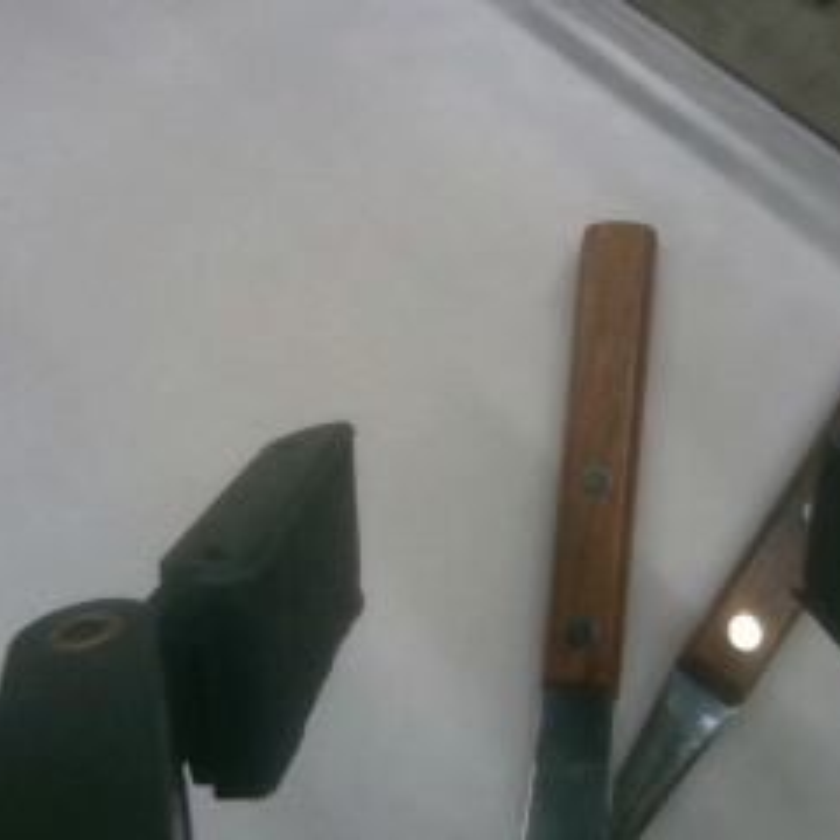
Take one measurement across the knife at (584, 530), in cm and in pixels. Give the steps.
Physical size ≈ 1.3 cm
Edges: (557, 528), (630, 535)
Size in the image = sqrt((630 - 557)^2 + (535 - 528)^2) = 73 px
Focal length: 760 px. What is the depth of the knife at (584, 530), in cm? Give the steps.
Depth = focal length * physical size / size in the image = 760 * 1.3 / 73 = 13.5 cm
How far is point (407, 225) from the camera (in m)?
0.179
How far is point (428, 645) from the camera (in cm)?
14.2
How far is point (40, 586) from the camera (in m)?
0.147
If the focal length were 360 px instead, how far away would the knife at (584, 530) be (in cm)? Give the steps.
Depth = focal length * physical size / size in the image = 360 * 1.3 / 73 = 6.4 cm
